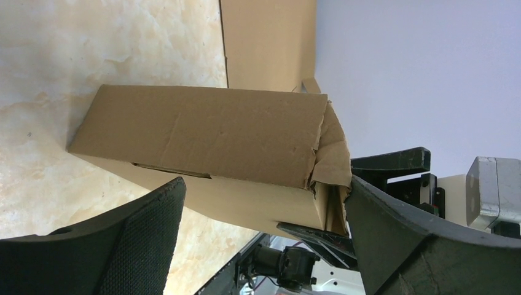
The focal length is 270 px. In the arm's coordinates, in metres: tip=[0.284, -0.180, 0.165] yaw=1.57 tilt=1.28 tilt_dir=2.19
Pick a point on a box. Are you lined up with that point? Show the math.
Box: pixel (252, 144)
Going straight down, the gripper lands at: (252, 180)
Gap right in the picture ≈ 0.010 m
Gap up in the picture ≈ 0.018 m
Picture right, in the arm's axes = (cos(yaw), sin(yaw)) = (cos(1.57), sin(1.57)) = (0.001, 1.000)
Picture up, in the arm's axes = (-sin(yaw), cos(yaw)) = (-1.000, 0.001)
Move = gap right × picture right + gap up × picture up = 0.010 × (0.001, 1.000) + 0.018 × (-1.000, 0.001) = (-0.018, 0.010) m
Target = tip + move = (0.284, -0.180) + (-0.018, 0.010) = (0.266, -0.170) m
Length of the move = √((-0.018)² + 0.010²) = 0.021 m
Lined up (within 0.02 m)? 0.021 ≥ 0.02, so no
